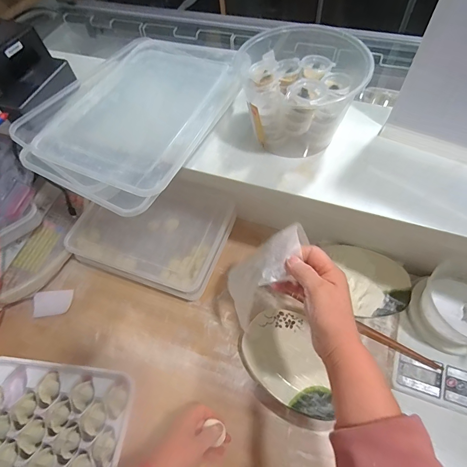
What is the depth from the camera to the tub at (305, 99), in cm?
43.4
